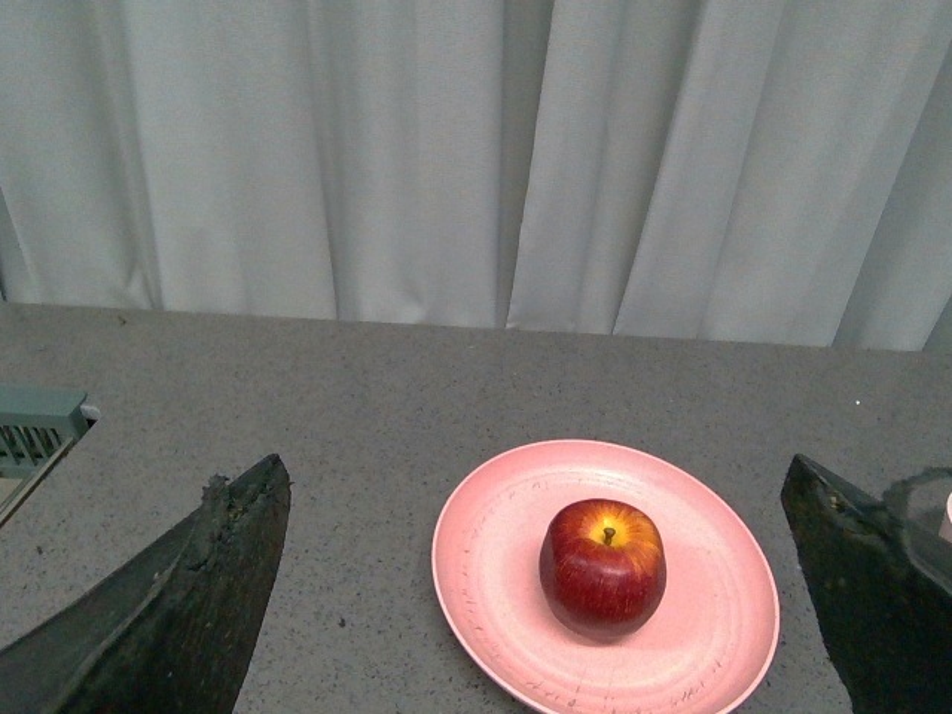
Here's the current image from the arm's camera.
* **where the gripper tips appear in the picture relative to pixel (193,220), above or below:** Below.
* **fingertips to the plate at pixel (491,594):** 32.4cm.
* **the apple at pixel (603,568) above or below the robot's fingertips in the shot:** Below.
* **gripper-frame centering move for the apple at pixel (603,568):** 6.3cm to the right, then 20.1cm down.
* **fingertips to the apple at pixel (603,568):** 26.1cm.
